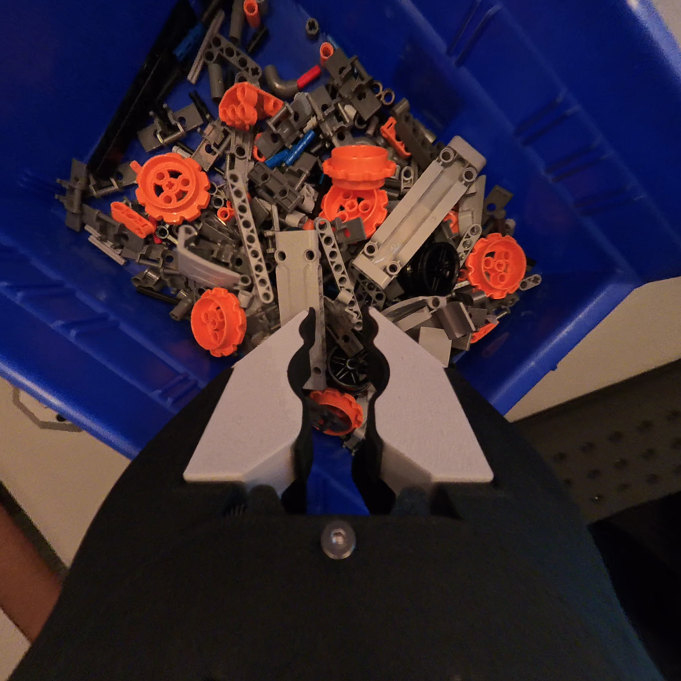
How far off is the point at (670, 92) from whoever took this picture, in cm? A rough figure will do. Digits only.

9

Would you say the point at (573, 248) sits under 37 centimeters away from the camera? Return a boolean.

True

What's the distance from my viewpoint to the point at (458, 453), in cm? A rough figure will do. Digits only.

7

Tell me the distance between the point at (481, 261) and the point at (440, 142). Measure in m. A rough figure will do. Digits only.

0.07

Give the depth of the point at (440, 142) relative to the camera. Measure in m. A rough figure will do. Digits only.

0.16

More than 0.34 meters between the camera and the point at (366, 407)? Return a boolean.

False

